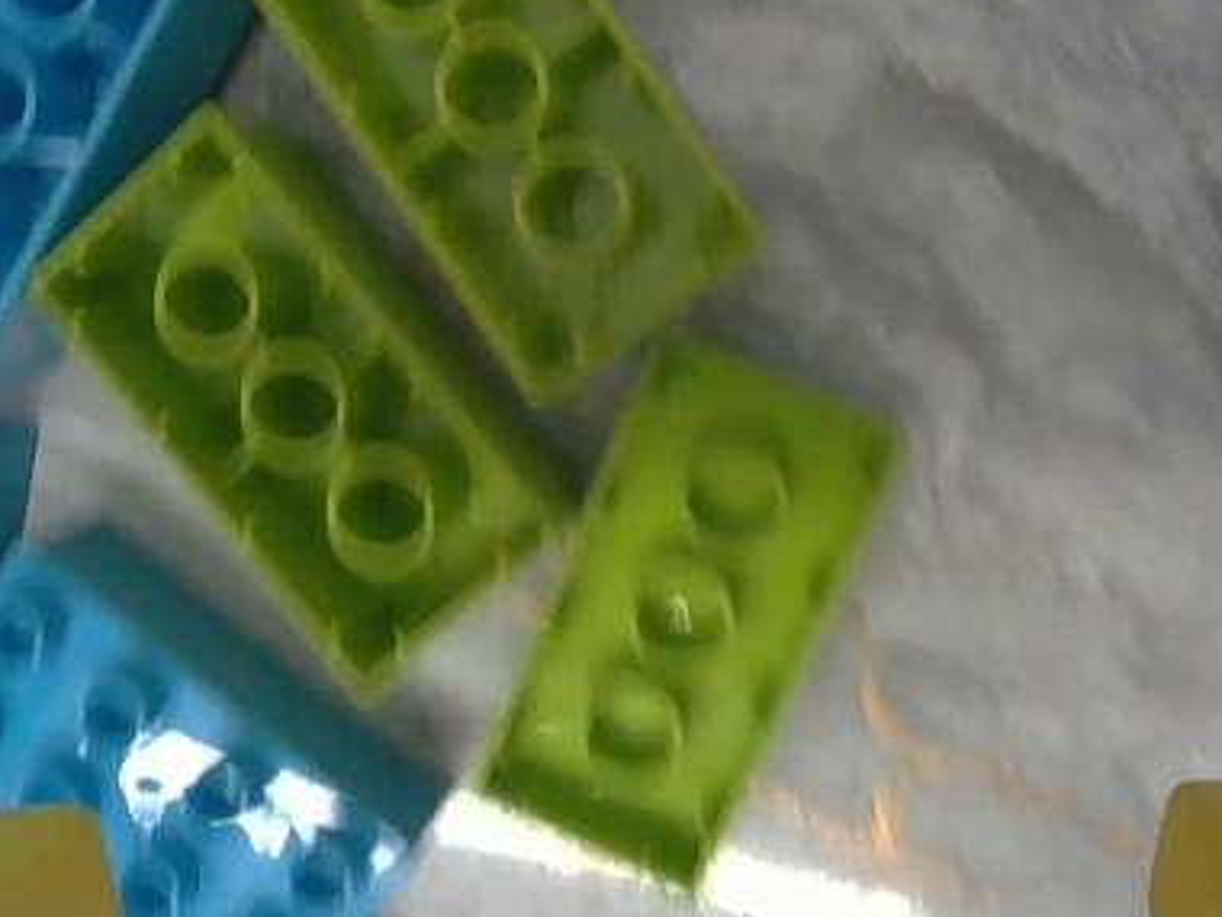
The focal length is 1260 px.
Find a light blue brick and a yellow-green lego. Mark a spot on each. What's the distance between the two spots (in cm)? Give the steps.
Light blue brick: at (69, 8), depth ≈ 14.9 cm
Yellow-green lego: at (233, 294), depth ≈ 15.2 cm
Offset in the image plane ≈ 3.9 cm
Depth offset = 15.2 - 14.9 = 0.3 cm
Straight-line distance = √(offset in the image plane² + depth offset²) = √(3.9² + 0.3²) = 3.9 cm
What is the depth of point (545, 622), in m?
0.154
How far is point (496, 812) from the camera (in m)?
0.171
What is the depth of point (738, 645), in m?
0.155
